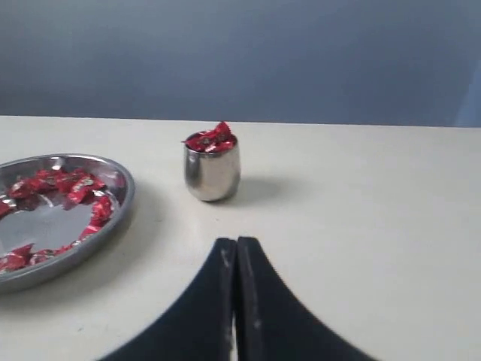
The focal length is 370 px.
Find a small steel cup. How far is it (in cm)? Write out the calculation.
Position in the image: (212, 171)
Opposite edges: (184, 174), (240, 167)
Size in pixels = √((240 - 184)² + (174 - 167)²) = 56 px
Actual size ≈ 7.0 cm
Distance = focal length × actual size / size in pixels = 370 × 7.0 / 56 = 46.2 cm
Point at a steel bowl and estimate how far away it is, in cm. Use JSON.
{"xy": [60, 216], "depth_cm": 45.2}
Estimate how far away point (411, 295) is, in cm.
34.5
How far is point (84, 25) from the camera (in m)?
0.849
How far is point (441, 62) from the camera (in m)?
0.850
